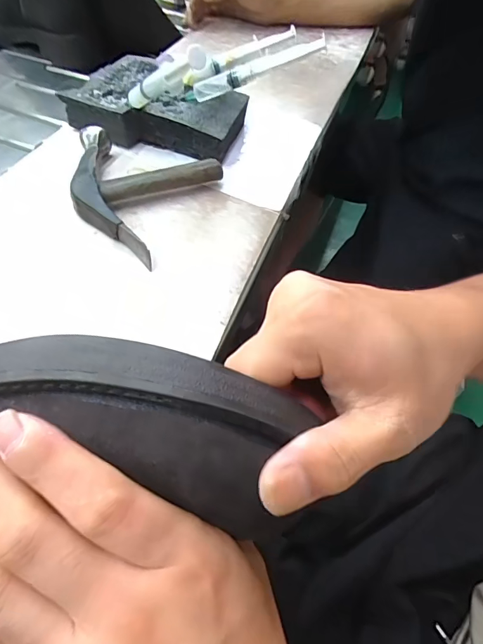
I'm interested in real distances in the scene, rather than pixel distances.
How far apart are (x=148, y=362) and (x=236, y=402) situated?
3.7cm

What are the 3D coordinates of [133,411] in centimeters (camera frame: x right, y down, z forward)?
(-4.1, 3.4, 15.0)

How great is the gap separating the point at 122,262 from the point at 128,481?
8.62 inches

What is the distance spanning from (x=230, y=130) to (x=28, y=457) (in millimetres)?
360

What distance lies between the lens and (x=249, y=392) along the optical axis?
0.16 metres

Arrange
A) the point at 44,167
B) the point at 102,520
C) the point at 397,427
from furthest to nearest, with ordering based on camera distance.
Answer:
the point at 44,167 → the point at 397,427 → the point at 102,520

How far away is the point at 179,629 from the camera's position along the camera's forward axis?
13.2cm

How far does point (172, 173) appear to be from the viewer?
1.165ft

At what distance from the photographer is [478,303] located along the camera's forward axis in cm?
22.0

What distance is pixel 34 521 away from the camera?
129 millimetres

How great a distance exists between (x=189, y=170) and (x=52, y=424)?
0.28 meters

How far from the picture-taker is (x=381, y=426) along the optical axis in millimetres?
155

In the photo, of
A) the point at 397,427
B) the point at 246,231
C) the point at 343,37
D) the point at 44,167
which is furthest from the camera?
the point at 343,37

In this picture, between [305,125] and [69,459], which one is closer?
[69,459]

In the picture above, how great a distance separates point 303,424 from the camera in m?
0.16

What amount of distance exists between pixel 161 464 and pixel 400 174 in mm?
701

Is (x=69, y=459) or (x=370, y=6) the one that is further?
(x=370, y=6)

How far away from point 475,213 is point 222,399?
653 millimetres

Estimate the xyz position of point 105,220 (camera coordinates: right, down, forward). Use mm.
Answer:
(-109, -81, 320)

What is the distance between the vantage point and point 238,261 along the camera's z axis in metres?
0.33

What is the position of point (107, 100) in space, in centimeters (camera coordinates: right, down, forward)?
(-13.7, -22.6, 40.8)

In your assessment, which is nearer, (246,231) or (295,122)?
(246,231)

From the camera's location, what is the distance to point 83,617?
5.13 inches
